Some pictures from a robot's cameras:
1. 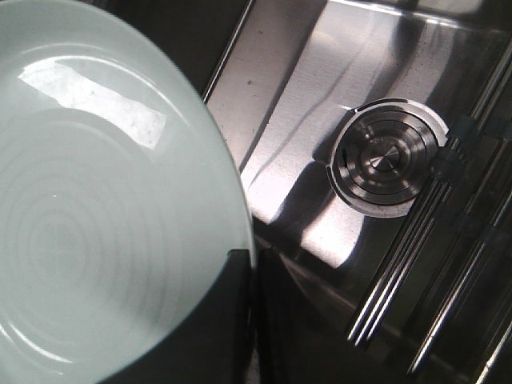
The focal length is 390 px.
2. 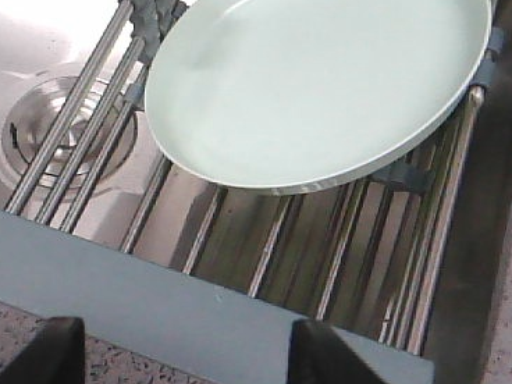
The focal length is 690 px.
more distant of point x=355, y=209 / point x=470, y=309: Point x=355, y=209
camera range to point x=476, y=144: 12.9 inches
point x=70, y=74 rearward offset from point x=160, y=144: 8.6 inches
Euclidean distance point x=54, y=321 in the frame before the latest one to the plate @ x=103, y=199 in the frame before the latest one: 2.3 inches
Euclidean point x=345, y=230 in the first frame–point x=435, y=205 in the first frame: 8.2 inches
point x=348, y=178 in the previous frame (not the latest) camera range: 18.5 inches
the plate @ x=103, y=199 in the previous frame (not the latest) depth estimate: 6.4 inches
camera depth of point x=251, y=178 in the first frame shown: 21.0 inches
